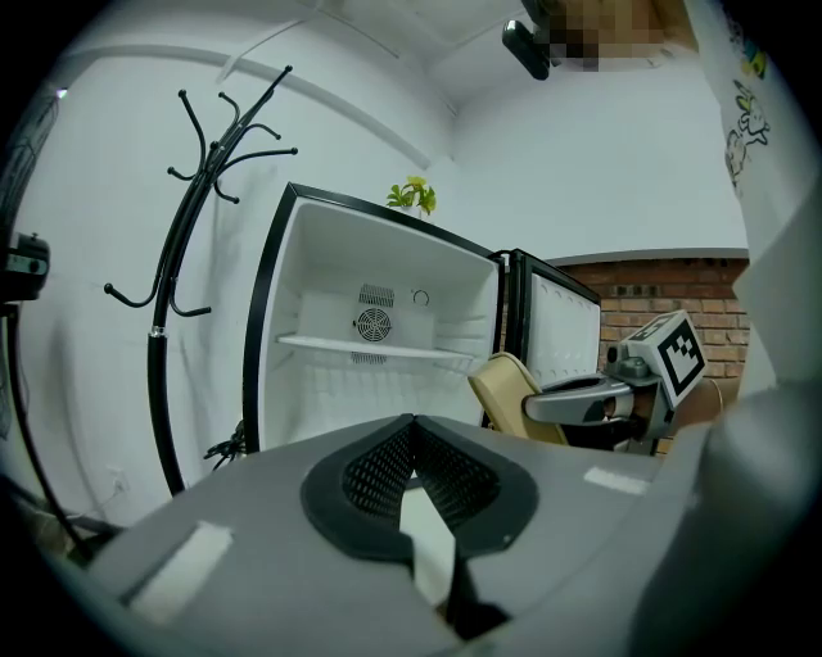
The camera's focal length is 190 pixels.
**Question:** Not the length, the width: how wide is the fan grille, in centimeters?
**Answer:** Best guess: 8.1 centimetres.

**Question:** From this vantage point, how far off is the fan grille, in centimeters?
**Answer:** The fan grille sits about 46.4 centimetres away.

